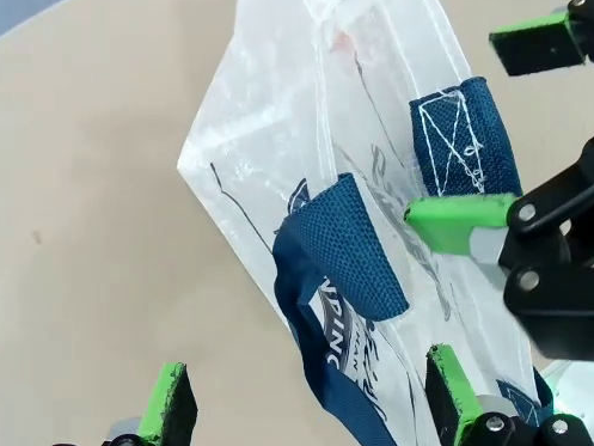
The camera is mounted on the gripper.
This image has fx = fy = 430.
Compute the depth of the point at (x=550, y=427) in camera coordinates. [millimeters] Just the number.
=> 85
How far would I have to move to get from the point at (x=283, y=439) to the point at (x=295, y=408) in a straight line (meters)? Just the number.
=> 0.041
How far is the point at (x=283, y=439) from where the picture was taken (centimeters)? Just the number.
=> 42.4
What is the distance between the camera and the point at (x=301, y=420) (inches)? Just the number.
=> 16.7
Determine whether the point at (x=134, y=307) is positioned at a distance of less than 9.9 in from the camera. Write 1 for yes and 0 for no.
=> 0
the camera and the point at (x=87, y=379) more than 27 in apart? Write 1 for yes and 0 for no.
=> 0
